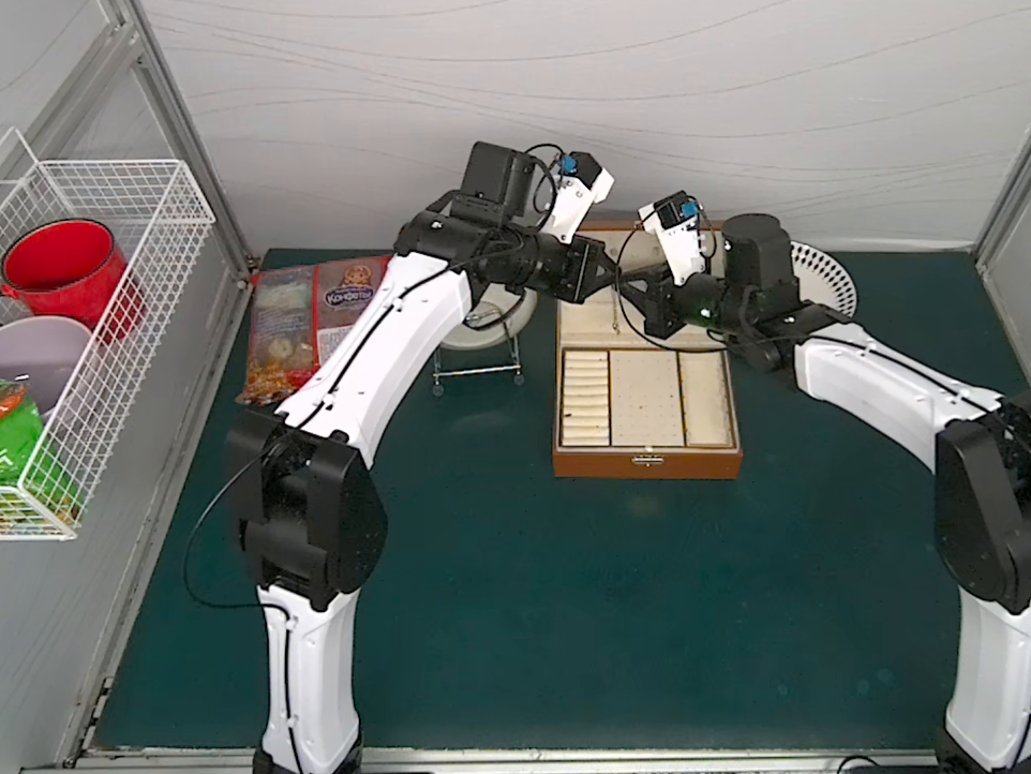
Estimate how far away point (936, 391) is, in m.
0.59
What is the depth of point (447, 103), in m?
1.07
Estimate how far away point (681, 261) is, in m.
0.83
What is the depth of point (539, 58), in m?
0.98
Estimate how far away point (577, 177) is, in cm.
77.9
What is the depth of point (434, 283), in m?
0.61
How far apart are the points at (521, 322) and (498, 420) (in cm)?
14.5
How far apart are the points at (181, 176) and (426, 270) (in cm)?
31.7
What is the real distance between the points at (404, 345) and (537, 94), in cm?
59.3
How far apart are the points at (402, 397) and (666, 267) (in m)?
0.34
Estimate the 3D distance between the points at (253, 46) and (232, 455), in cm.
66.6
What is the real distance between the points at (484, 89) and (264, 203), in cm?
39.2
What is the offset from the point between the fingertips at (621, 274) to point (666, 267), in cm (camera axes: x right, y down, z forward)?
4.6, -0.6, -3.4
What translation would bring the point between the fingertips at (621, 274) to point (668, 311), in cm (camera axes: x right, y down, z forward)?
4.8, 4.1, -3.2
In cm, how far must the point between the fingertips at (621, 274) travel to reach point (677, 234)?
8.1
